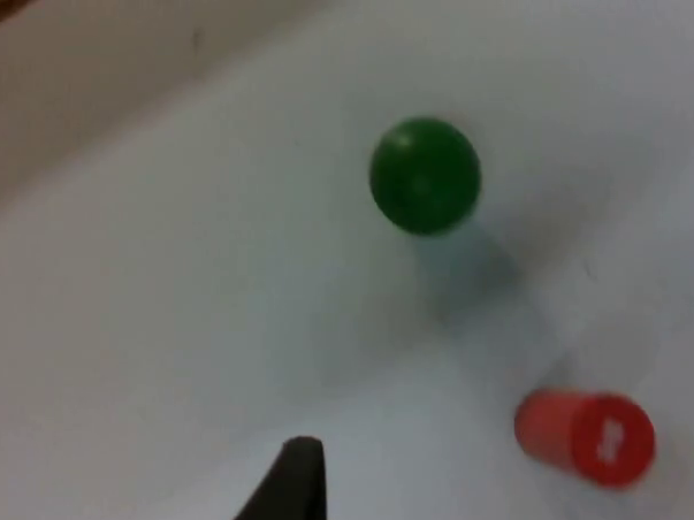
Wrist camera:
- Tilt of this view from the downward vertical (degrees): 12
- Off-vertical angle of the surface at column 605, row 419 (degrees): 89
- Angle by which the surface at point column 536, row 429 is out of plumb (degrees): 0
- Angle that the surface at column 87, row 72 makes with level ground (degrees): 0
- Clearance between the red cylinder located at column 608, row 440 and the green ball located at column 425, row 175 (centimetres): 7.0
